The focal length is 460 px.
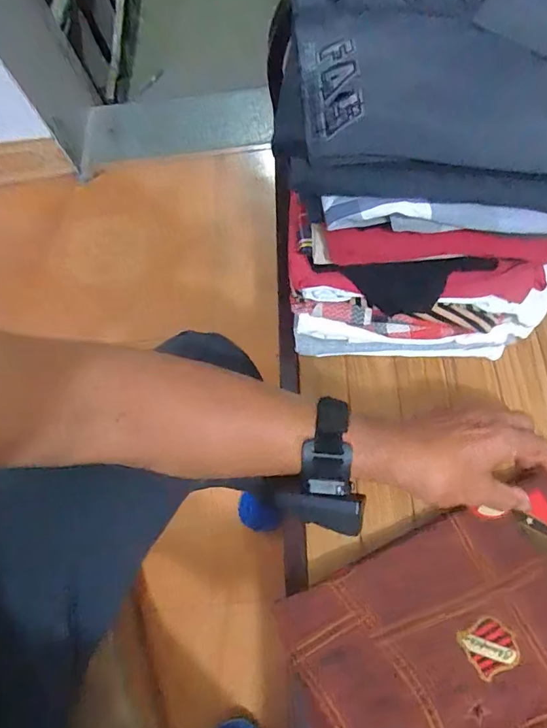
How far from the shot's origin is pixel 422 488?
0.330 meters

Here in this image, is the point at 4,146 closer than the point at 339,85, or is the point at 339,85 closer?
the point at 339,85

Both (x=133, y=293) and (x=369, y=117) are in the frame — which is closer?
(x=369, y=117)

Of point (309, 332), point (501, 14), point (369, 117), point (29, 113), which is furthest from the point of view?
point (29, 113)

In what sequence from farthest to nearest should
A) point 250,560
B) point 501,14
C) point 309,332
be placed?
point 250,560, point 309,332, point 501,14

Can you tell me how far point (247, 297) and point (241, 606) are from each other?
629 mm

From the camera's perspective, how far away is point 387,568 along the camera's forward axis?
37.4 centimetres

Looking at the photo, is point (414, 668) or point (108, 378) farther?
point (414, 668)

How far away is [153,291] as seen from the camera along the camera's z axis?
3.644 ft

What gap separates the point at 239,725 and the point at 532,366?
64.3 centimetres

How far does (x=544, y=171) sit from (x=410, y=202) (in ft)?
0.281

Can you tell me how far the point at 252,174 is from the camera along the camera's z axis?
3.843ft

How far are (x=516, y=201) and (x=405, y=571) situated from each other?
0.296 metres

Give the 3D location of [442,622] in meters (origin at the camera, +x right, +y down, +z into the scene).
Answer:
(0.137, 0.207, 0.349)

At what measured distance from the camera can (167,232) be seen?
1.187 metres

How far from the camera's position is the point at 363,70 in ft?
0.996

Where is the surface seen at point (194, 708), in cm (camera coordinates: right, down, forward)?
(-11.2, 51.6, 69.4)

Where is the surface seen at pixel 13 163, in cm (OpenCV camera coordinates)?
(-59.3, -46.6, 118.8)

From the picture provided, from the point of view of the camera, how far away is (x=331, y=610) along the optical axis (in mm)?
365

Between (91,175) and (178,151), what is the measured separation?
9.44 inches

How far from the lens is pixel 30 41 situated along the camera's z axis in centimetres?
102.6

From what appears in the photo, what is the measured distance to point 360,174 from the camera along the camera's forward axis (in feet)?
0.980

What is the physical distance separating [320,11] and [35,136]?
3.240 feet
